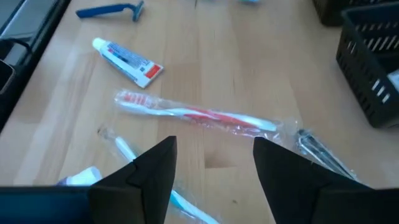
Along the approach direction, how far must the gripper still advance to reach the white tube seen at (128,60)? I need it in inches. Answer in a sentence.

In the pointing direction, the distance still to close between the jaws and the white tube seen at (128,60) is 6.1 inches.

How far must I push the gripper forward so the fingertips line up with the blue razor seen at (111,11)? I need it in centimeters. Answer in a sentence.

Depth-wise, along the approach, the blue razor seen at (111,11) lies in front of the fingers by 24.9 centimeters.

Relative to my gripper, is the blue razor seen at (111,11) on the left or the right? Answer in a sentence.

To reach the blue razor seen at (111,11), the hand has to go left.

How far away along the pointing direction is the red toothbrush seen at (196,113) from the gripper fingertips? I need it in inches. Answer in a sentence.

The gripper's remaining advance to be level with the red toothbrush seen at (196,113) is 3.4 inches.

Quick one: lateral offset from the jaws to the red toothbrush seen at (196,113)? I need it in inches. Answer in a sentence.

With respect to the gripper tips, the lateral displacement of the red toothbrush seen at (196,113) is 0.5 inches to the left.

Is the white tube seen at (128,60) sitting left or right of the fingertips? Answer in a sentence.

The lateral correction needed for the white tube seen at (128,60) is to the left.

